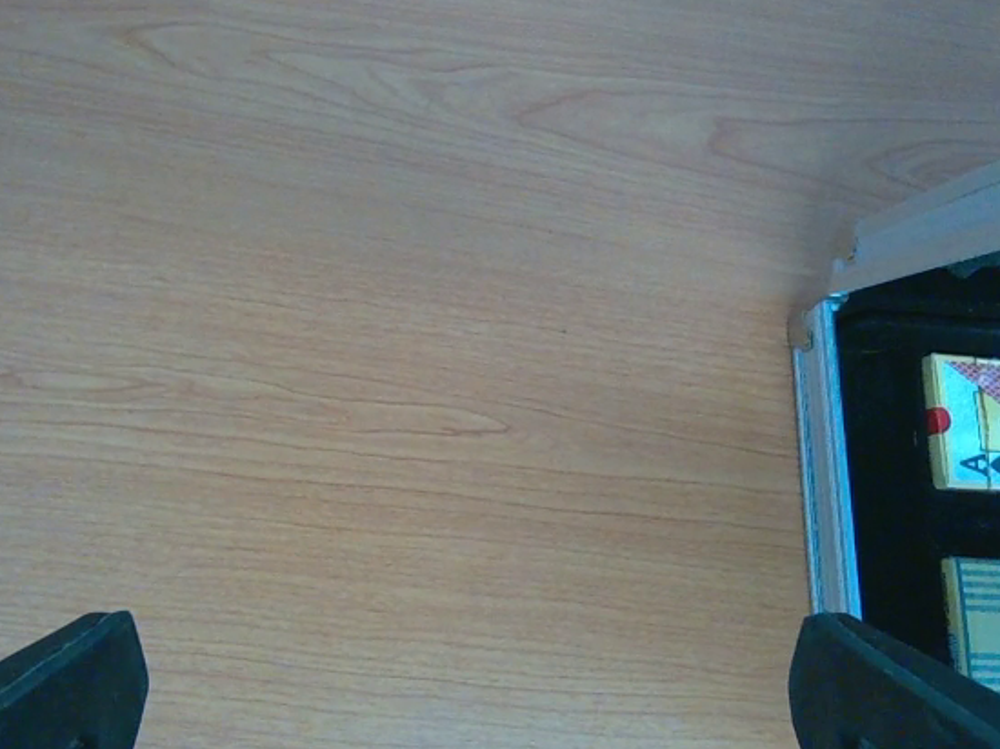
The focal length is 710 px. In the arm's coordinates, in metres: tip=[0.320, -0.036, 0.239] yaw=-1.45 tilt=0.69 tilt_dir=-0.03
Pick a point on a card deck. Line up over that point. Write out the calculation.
Card deck: pixel (988, 406)
Where the gripper would land: (406, 601)
Gap right in the image: about 0.274 m
Gap up in the image: about 0.088 m
Image right, in the arm's axes = (cos(yaw), sin(yaw)) = (cos(-1.45), sin(-1.45)) = (0.121, -0.993)
Image up, in the arm's axes = (-sin(yaw), cos(yaw)) = (0.993, 0.121)
Move = gap right * image right + gap up * image up = 0.274 * (0.121, -0.993) + 0.088 * (0.993, 0.121) = (0.121, -0.261) m
New position = tip + move = (0.320, -0.036) + (0.121, -0.261) = (0.441, -0.297) m
Distance to move = sqrt(0.121^2 + (-0.261)^2) = 0.288 m
Lined up before the move (within 0.02 m)? 0.288 >= 0.02, so no
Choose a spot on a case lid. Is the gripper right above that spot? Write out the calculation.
Case lid: pixel (991, 209)
Where the gripper would land: (406, 601)
Gap right in the image: about 0.196 m
Gap up in the image: about 0.133 m
Image right, in the arm's axes = (cos(yaw), sin(yaw)) = (cos(-1.45), sin(-1.45)) = (0.121, -0.993)
Image up, in the arm's axes = (-sin(yaw), cos(yaw)) = (0.993, 0.121)
Move = gap right * image right + gap up * image up = 0.196 * (0.121, -0.993) + 0.133 * (0.993, 0.121) = (0.156, -0.179) m
New position = tip + move = (0.320, -0.036) + (0.156, -0.179) = (0.476, -0.215) m
Distance to move = sqrt(0.156^2 + (-0.179)^2) = 0.237 m
Lined up (within 0.02 m)? 0.237 >= 0.02, so no
